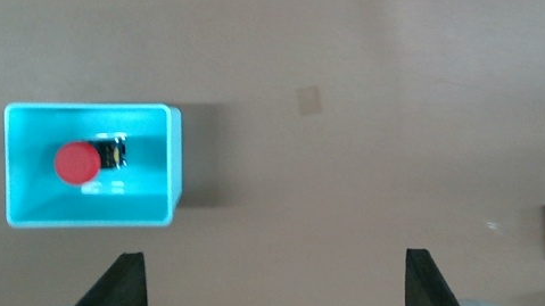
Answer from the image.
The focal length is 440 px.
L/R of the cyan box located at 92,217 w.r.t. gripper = left
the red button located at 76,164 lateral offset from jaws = 18.7 cm left
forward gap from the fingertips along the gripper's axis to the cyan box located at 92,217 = 23.5 cm
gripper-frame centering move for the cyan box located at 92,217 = 18.7 cm left, 7.2 cm down
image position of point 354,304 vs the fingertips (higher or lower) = lower
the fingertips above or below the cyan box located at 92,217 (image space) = below
